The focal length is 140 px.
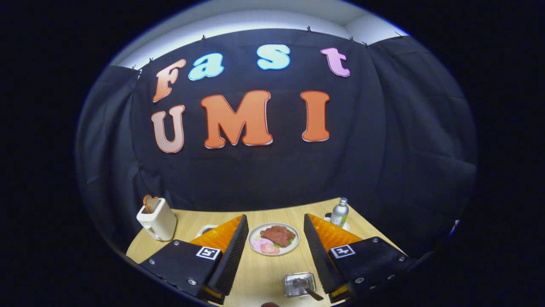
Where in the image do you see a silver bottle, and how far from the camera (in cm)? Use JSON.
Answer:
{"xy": [339, 212], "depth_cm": 42.6}

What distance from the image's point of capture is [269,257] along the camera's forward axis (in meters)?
0.382

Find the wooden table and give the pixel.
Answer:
(264, 273)

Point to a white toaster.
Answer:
(156,222)

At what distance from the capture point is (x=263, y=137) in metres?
0.688

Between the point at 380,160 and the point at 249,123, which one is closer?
the point at 249,123

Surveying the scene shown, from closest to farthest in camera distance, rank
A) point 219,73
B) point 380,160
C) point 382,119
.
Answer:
point 219,73 → point 382,119 → point 380,160

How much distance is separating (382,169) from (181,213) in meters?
1.354

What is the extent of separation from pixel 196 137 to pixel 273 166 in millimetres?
459

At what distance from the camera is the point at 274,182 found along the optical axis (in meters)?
0.772

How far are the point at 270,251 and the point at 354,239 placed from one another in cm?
46.5

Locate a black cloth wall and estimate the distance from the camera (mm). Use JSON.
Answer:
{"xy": [276, 170], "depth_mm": 751}

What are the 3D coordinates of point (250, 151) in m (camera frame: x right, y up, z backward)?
(-0.128, 0.044, -0.706)

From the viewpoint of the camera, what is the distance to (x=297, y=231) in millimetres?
529

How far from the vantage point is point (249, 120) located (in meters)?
0.654

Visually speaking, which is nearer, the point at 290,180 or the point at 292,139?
the point at 292,139

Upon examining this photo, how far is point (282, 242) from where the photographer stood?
442mm

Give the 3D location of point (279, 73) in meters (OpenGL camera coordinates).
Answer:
(0.018, 0.503, -0.590)

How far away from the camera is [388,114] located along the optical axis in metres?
0.662

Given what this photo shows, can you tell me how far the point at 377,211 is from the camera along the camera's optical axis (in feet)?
2.582

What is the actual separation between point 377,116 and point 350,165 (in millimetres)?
415
